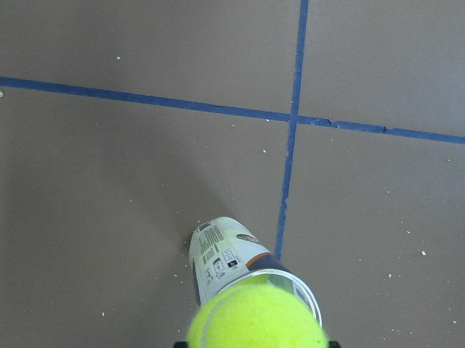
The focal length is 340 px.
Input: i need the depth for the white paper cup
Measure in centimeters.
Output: 25.8 cm
